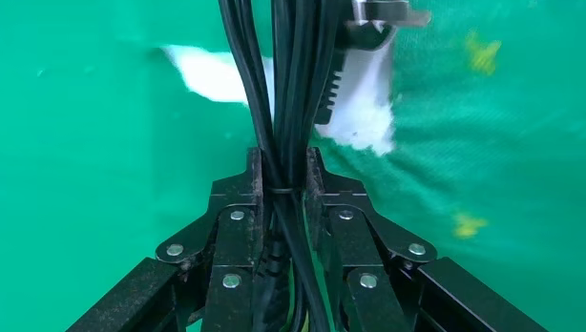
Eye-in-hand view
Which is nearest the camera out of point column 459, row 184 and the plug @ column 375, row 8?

plug @ column 375, row 8

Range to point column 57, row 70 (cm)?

24.1

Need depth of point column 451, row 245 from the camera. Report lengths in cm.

21.0

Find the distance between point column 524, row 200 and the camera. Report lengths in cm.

19.9

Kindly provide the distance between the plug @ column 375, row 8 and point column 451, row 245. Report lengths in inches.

4.7

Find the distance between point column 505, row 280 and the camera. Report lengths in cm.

20.8

